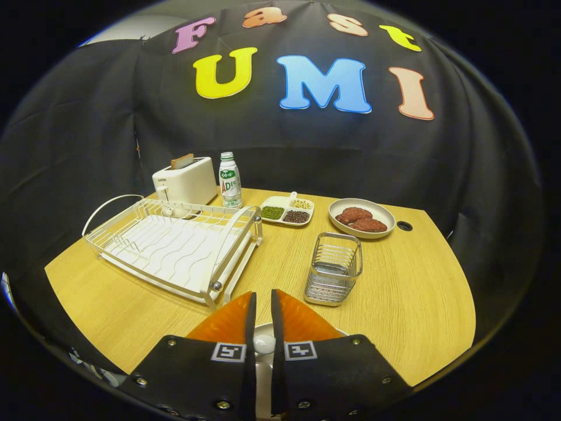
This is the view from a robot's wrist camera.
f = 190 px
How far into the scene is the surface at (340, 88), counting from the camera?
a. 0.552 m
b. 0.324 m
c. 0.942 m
a. 0.552 m

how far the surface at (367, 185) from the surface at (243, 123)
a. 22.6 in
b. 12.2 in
a. 22.6 in

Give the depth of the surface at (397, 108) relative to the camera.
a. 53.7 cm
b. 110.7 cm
a. 53.7 cm

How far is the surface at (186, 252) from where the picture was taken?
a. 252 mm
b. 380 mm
b. 380 mm

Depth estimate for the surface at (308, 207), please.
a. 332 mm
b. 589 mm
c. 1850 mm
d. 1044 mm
b. 589 mm

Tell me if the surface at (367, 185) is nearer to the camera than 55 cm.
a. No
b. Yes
a. No

